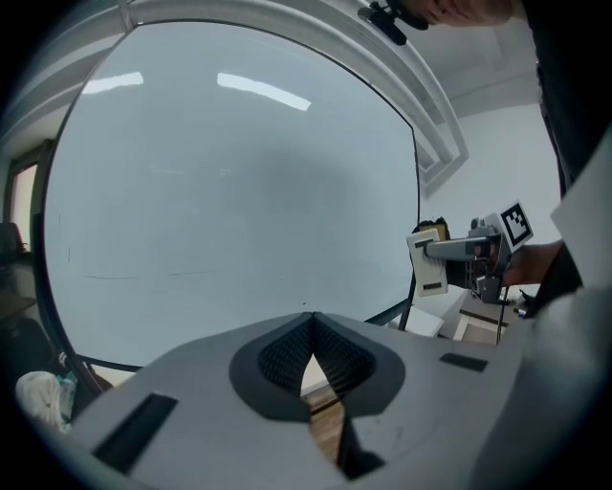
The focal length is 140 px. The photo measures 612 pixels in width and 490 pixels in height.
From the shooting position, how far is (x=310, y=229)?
0.305m

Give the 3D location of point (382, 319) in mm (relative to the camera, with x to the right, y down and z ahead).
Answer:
(276, 283, 465)

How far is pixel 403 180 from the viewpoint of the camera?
0.488 meters

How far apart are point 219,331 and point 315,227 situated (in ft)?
0.953

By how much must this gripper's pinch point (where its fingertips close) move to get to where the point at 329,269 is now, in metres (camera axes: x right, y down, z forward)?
(0.045, 0.010, 0.231)

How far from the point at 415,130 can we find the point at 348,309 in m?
1.874

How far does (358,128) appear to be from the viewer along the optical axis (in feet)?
1.153

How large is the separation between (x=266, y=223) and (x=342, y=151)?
0.881ft

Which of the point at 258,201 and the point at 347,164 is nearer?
the point at 258,201

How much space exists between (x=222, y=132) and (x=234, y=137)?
0.081ft

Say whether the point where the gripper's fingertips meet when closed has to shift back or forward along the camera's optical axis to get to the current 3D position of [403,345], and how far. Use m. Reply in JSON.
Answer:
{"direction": "back", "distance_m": 0.057}

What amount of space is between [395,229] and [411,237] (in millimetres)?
310

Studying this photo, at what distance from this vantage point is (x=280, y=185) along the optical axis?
26.3 centimetres

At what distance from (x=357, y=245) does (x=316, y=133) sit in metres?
0.300

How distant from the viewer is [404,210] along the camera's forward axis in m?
0.502

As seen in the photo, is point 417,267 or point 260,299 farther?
point 260,299

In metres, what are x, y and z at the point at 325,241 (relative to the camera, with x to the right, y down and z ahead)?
(0.041, -0.003, 0.327)

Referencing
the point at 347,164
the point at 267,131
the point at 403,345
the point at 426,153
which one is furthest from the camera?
the point at 426,153

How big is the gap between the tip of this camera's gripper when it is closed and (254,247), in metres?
0.182

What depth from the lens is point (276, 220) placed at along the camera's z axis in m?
0.267

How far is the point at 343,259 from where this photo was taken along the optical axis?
36.1cm

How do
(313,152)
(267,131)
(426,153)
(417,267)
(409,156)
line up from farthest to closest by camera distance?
1. (426,153)
2. (409,156)
3. (313,152)
4. (267,131)
5. (417,267)

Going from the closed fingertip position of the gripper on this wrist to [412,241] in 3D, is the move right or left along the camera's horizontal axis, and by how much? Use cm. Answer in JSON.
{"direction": "right", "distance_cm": 16.4}

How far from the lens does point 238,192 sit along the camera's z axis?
228 millimetres

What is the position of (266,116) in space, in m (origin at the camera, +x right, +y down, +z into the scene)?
(-0.083, -0.256, 0.230)

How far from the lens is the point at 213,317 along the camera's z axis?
0.733 ft
